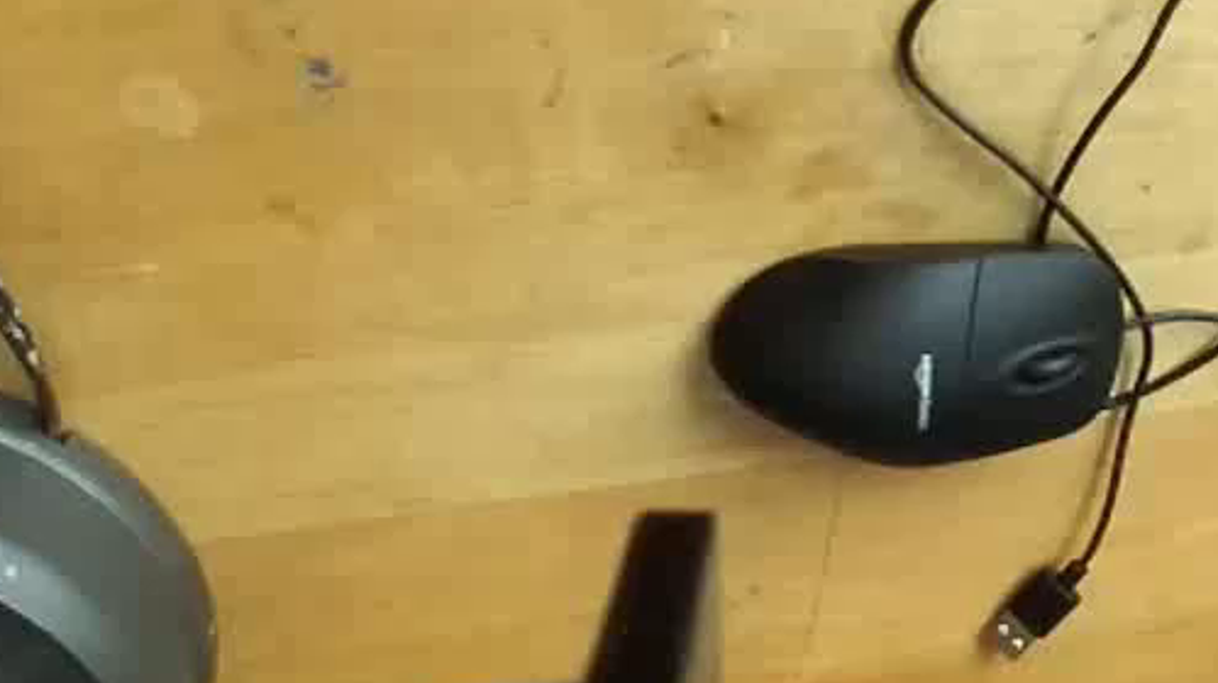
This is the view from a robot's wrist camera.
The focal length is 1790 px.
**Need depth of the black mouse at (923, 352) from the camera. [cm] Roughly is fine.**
44cm

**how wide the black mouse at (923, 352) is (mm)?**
58mm

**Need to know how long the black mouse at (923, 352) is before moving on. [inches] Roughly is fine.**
4in

